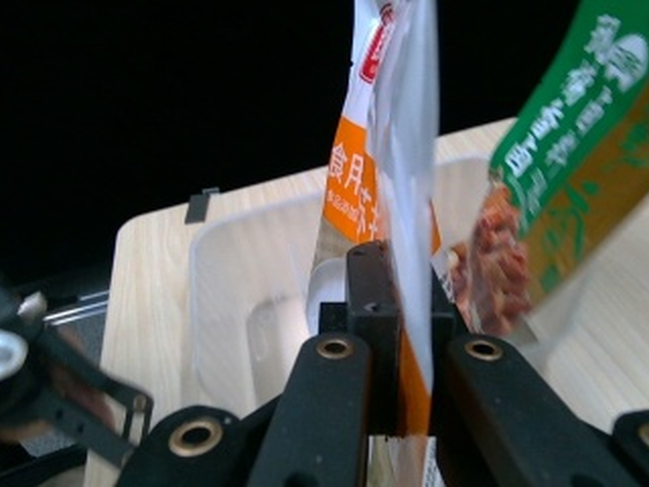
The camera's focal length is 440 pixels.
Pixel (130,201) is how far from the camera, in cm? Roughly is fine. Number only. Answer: 103
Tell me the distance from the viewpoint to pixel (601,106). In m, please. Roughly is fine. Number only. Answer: 0.21
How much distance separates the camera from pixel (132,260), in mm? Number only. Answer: 440
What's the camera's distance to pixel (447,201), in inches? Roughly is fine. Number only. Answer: 14
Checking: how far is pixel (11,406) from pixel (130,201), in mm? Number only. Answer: 932
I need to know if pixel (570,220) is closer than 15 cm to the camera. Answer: No
